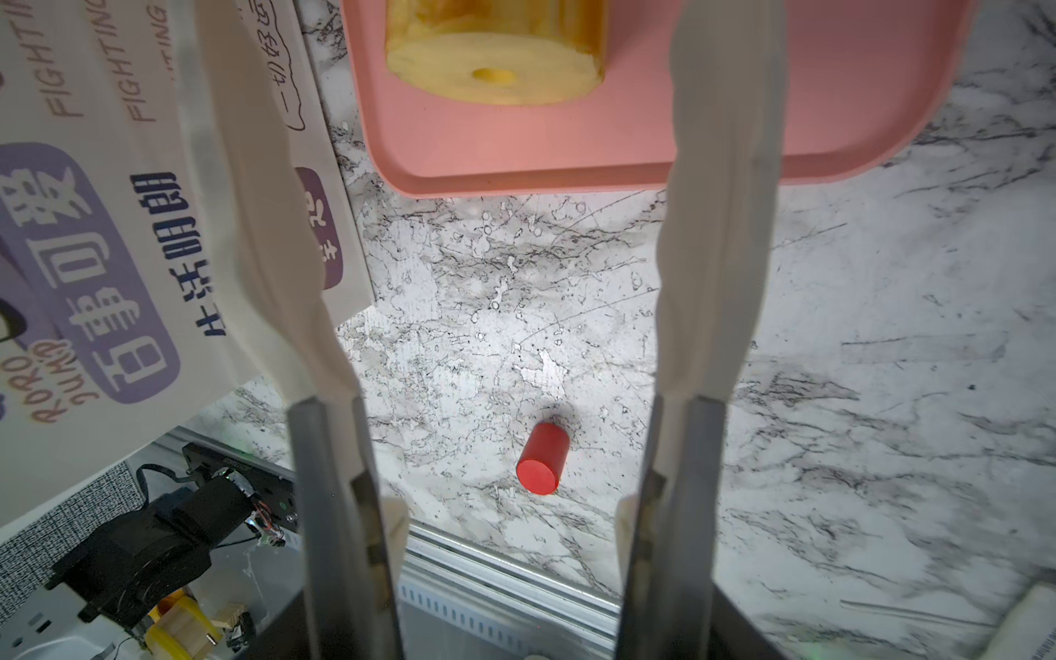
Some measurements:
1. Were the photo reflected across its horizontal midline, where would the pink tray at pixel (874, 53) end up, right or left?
right
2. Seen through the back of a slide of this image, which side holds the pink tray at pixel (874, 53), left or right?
left
